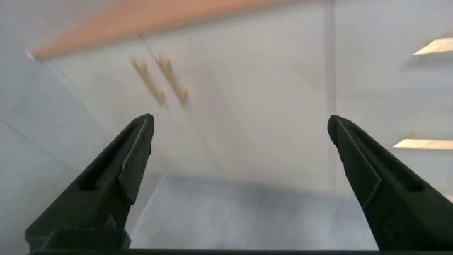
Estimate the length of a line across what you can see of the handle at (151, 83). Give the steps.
Physical size ≈ 13.3 cm
Edge pixels: (137, 62), (163, 101)
Size in pixels = sqrt((163 - 137)^2 + (101 - 62)^2) = 47 px
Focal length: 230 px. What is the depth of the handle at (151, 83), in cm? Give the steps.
Depth = focal length * physical size / size in pixels = 230 * 13.3 / 47 = 65.1 cm
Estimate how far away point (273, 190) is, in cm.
99.5
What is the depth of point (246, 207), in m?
0.987
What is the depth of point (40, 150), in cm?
76.6
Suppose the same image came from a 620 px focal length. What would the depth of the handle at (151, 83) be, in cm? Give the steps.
Depth = focal length * physical size / size in pixels = 620 * 13.3 / 47 = 175.4 cm
